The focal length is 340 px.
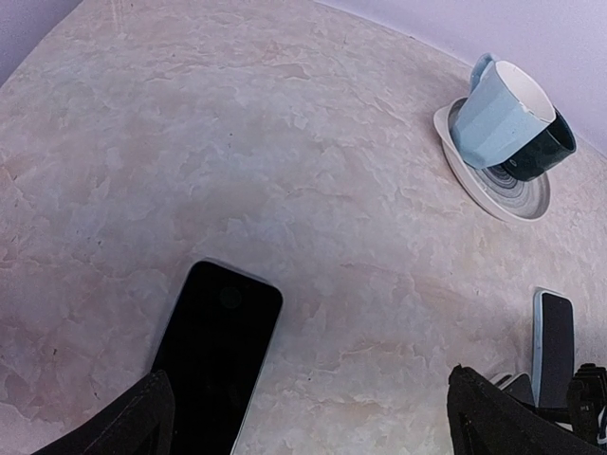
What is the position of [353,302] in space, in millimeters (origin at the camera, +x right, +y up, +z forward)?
(39, -59, 260)

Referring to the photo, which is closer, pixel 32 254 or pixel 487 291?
pixel 32 254

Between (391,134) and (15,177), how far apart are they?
0.38 m

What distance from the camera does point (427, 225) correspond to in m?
0.31

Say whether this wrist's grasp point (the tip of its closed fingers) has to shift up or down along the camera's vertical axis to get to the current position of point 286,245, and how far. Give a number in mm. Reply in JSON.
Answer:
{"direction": "up", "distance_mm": 37}

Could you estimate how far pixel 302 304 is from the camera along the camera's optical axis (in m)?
0.25

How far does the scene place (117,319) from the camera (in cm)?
20.7

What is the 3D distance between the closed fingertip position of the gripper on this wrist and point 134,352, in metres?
0.17

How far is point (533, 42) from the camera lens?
0.43 metres

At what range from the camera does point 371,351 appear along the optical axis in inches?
9.74

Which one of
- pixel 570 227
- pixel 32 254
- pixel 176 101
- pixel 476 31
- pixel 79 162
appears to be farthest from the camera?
pixel 476 31

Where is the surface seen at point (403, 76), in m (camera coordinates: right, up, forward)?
(0.134, 0.205, 0.407)

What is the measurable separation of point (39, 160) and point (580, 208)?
2.394 feet

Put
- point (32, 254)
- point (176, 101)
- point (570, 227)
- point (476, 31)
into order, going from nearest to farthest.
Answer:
point (32, 254) → point (176, 101) → point (570, 227) → point (476, 31)

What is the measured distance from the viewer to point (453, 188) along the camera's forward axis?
0.34 m

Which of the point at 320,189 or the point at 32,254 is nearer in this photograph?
the point at 32,254

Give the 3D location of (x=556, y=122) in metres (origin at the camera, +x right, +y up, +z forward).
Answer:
(0.330, 0.138, 0.337)

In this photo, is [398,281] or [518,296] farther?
[518,296]

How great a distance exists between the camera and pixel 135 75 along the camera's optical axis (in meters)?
0.30

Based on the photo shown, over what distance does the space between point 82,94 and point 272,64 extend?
0.21m

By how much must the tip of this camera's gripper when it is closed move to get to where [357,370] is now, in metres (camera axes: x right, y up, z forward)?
(0.039, -0.058, 0.144)

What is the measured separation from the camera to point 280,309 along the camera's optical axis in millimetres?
235

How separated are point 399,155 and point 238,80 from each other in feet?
0.62

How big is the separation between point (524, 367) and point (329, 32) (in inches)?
18.79

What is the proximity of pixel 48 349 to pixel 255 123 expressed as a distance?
26.4 cm

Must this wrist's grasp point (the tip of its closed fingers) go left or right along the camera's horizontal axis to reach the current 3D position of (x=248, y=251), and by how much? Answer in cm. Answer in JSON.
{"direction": "left", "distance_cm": 4.4}

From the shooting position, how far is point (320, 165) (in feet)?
1.01
